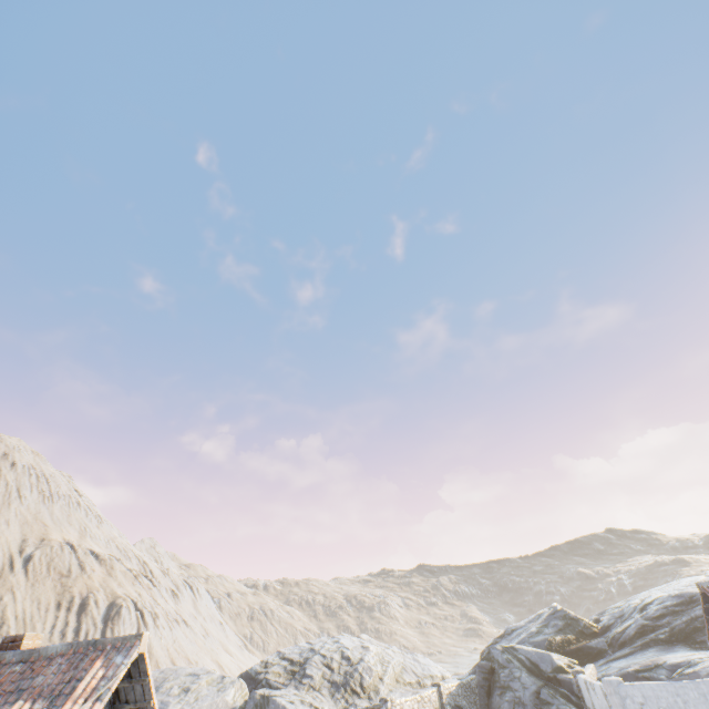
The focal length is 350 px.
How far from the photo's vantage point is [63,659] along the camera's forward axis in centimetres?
682

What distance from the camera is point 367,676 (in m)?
26.8

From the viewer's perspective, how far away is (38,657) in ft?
23.0

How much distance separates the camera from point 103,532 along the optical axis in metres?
71.6

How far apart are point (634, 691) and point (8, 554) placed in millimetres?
68348

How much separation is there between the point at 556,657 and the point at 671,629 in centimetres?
870

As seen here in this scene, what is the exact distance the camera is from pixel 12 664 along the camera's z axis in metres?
6.92

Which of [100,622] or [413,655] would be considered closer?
[413,655]

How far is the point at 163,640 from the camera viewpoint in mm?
45438

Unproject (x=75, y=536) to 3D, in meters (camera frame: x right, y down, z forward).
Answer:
(-48.78, 31.90, 62.06)

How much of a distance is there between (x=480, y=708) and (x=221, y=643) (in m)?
61.9

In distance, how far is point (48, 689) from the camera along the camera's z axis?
624 centimetres

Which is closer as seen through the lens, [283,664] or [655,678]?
[655,678]

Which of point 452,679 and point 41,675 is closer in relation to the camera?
point 41,675

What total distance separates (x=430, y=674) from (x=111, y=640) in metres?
33.5

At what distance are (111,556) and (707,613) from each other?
73.0m

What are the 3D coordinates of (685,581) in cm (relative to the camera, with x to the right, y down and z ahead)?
(2728, 1869, 2925)

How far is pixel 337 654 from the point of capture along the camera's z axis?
2934cm

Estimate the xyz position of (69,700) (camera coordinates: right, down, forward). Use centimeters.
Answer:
(-482, 586, 600)

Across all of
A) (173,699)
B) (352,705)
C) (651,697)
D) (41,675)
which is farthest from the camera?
(352,705)

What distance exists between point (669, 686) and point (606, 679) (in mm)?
2331

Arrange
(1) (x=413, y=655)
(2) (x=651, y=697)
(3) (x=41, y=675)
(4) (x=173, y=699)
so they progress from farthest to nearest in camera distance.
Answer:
(1) (x=413, y=655), (4) (x=173, y=699), (2) (x=651, y=697), (3) (x=41, y=675)

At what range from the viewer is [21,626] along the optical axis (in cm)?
3841
